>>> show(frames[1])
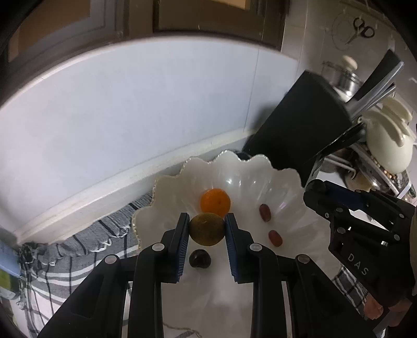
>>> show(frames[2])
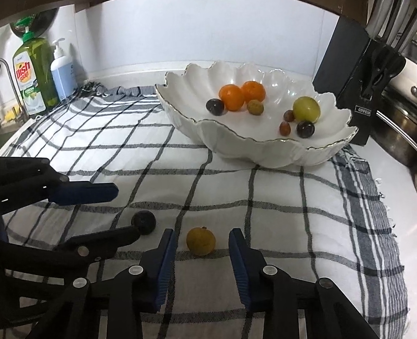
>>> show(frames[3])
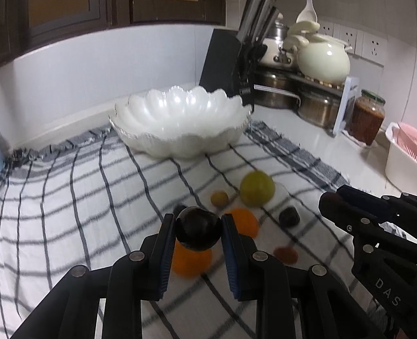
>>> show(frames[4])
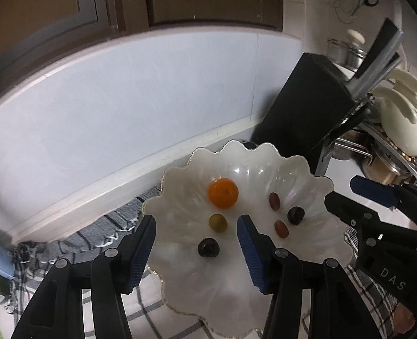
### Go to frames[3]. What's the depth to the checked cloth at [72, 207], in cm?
Approximately 24.3 centimetres

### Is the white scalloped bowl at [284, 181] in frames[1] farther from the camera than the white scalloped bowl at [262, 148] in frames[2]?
Yep

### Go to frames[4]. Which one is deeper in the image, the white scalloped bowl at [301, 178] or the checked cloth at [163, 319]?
The white scalloped bowl

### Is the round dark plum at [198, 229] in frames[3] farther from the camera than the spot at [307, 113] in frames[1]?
Nope

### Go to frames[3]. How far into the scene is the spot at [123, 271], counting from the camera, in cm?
Approximately 6.1 centimetres

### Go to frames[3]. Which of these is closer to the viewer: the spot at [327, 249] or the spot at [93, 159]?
The spot at [327, 249]

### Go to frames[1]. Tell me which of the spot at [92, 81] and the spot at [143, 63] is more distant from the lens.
The spot at [143, 63]

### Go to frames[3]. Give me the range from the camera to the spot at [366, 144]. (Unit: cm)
Approximately 42.4 centimetres

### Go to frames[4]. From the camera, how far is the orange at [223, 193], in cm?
Approximately 26.4 centimetres

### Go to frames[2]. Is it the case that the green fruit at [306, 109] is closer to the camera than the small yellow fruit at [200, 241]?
Nope

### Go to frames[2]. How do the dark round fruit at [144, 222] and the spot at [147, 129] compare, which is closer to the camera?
The dark round fruit at [144, 222]

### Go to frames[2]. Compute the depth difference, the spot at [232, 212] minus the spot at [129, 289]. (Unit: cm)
Approximately 11.6 centimetres

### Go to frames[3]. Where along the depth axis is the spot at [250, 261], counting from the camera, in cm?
Approximately 7.3 centimetres

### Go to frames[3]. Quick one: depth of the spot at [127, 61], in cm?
Approximately 41.9 centimetres

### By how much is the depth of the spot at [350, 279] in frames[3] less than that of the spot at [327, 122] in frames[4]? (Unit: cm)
5.2 centimetres

